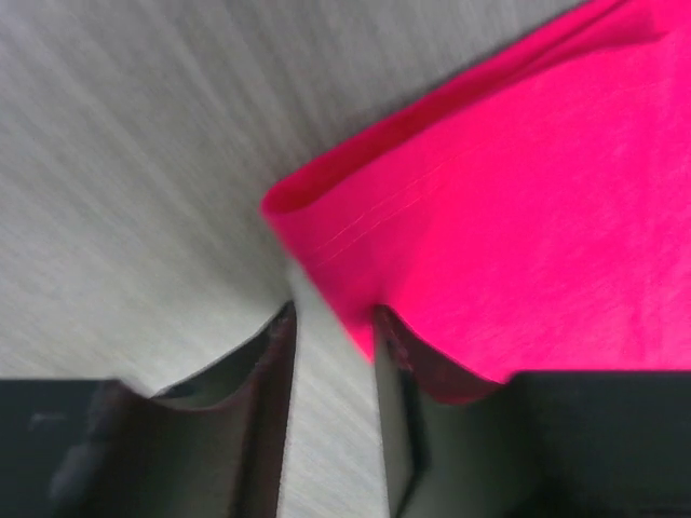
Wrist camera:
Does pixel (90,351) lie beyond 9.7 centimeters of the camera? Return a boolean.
true
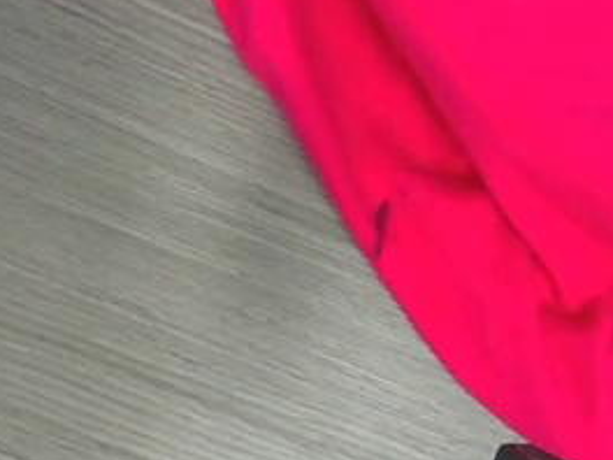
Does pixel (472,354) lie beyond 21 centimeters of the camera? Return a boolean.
true
